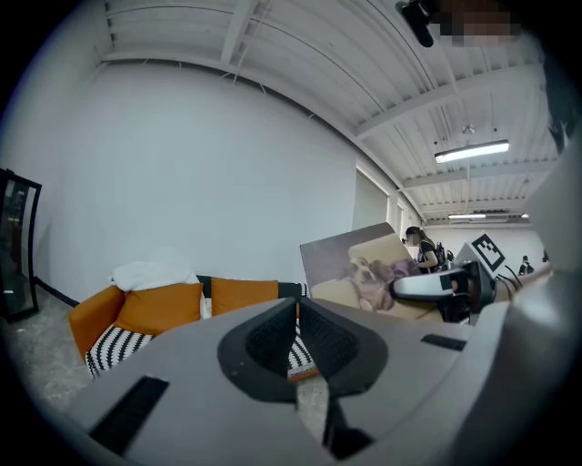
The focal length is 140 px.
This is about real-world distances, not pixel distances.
- Measure how far the spot at (366, 116) and the spot at (210, 254) are from each other. Use a full sentence.
- The distance from the spot at (366, 116) to the spot at (210, 254) is 250.1 cm.
- Please tell me the depth of the spot at (182, 173) as seen from the camera. Use a full sentence.
- Relative to the camera, the spot at (182, 173) sits at a depth of 87.9 cm.
- Need the closer of the spot at (209, 197) and the spot at (366, 116) to the camera. Use a full sentence.
- Between the spot at (209, 197) and the spot at (366, 116), the lens is nearest to the spot at (209, 197).
